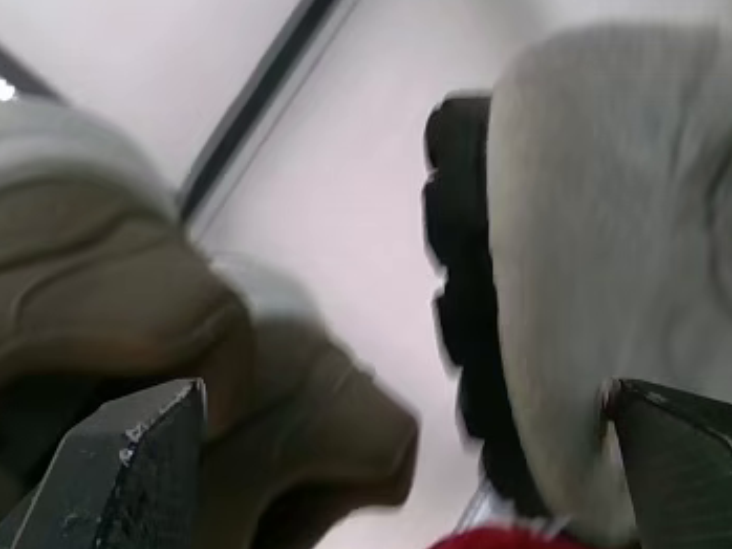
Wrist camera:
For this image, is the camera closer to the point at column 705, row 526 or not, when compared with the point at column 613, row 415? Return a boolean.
True

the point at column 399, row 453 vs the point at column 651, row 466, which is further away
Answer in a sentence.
In terms of distance to the camera, between the point at column 399, row 453 and the point at column 651, row 466 the larger belongs to the point at column 399, row 453.

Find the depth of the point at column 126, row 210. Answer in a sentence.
In this image, the depth of the point at column 126, row 210 is roughly 19.2 cm.

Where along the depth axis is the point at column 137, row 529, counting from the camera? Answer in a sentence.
The depth of the point at column 137, row 529 is 7.3 cm.

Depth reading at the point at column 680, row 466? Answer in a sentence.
The camera's distance to the point at column 680, row 466 comes out to 8.9 cm.

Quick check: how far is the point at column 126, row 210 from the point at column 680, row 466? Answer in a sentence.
The real-world distance between the point at column 126, row 210 and the point at column 680, row 466 is approximately 14.1 cm.

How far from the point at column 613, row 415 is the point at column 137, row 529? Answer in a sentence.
The distance separating the point at column 137, row 529 and the point at column 613, row 415 is roughly 6.4 cm.

